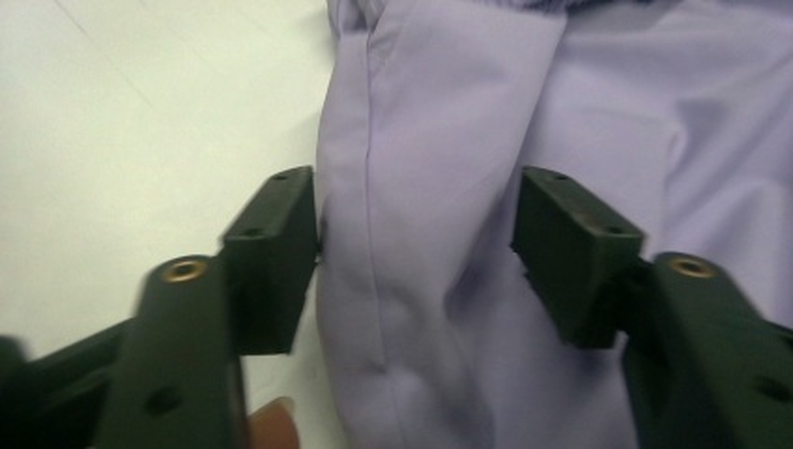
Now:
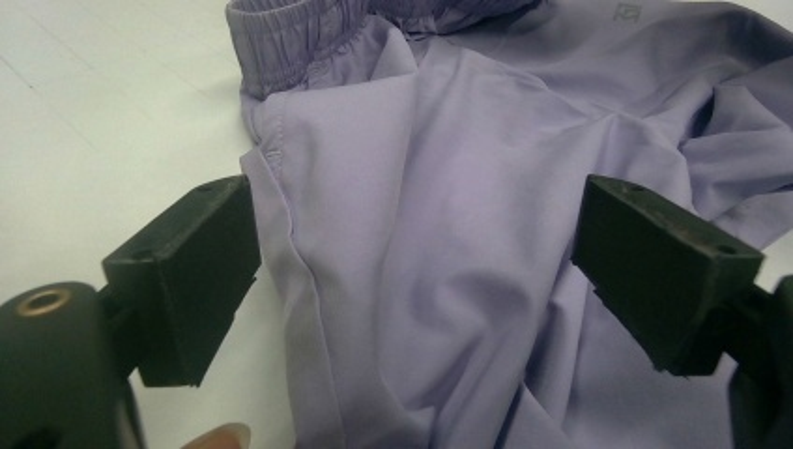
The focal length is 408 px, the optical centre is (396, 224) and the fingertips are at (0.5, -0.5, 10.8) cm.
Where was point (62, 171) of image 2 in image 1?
[117, 132]
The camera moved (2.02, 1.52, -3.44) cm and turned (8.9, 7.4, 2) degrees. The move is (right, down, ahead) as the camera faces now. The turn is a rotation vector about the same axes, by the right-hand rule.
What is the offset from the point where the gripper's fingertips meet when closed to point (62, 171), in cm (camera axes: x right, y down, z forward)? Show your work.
Same point in image 1: (117, 132)
Lens distortion: small
With the camera's turn undone = (117, 132) rotated by (-8.9, -7.4, -2) degrees = (37, 202)
Disparity in y = 202 − 171 = 31 px
Pixels from centre = 202 − 224 = -22 px
Depth = (focal length × move down − pixels from centre × move ahead) / disparity = (408 × 1.52 − (-22) × (-3.44)) / 31 = (620.16 − 75.68) / 31 = 544.48 / 31 = 17.6 cm
Right of the camera ≈ -14.6 cm
Down from the camera ≈ -2.3 cm
Offset = (right, down, depth) − fingertips = (-14.6, -2.3, 17.6) − (0.5, -0.5, 10.8) = (-15.1, -1.8, 6.8) cm
Between the fingers? no
